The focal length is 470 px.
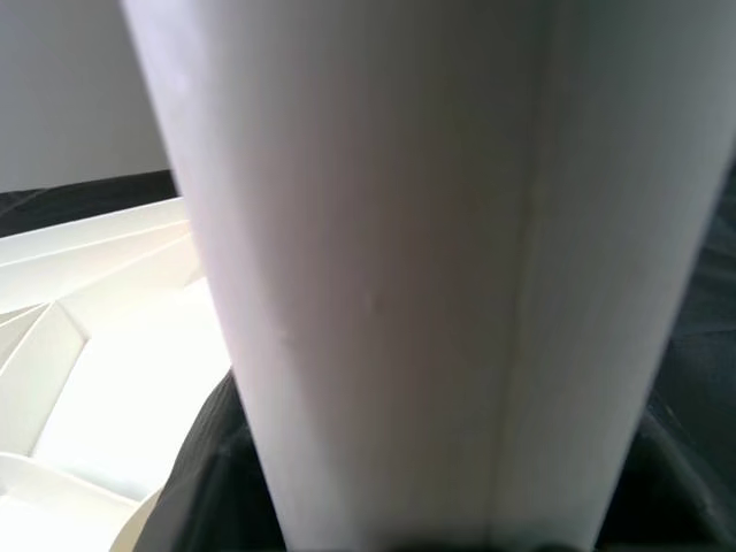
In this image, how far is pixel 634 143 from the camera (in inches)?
1.70

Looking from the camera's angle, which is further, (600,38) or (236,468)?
(236,468)

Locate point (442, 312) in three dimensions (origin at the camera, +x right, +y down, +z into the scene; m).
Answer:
(0.007, 0.004, 0.048)

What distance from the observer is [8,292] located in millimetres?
313

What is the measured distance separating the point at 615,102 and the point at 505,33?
12 mm

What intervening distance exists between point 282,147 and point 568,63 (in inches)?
1.04

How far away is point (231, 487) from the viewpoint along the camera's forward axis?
0.200 feet

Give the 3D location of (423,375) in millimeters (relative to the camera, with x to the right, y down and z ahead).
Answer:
(6, 11, 51)

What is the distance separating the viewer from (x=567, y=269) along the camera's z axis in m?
0.047

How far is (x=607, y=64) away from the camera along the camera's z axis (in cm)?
4.0

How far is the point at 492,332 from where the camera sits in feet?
0.159

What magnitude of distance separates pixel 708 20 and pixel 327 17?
0.108 ft

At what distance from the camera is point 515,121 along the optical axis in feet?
0.134

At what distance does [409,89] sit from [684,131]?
0.088 feet

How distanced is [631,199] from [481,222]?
1.5 centimetres

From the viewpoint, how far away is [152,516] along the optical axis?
0.059 metres

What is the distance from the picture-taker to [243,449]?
6.3 cm

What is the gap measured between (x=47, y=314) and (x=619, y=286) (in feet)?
1.150

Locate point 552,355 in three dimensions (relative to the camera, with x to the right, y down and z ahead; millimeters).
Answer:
(20, 9, 51)
